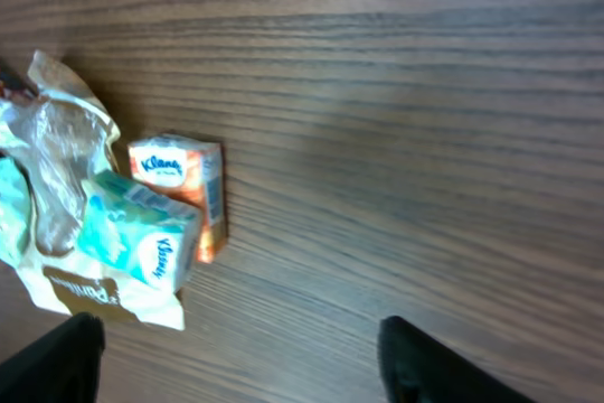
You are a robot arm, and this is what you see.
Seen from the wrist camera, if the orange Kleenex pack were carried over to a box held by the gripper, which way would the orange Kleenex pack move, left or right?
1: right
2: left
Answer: 1
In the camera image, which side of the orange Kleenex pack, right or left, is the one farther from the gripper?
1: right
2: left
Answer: 2
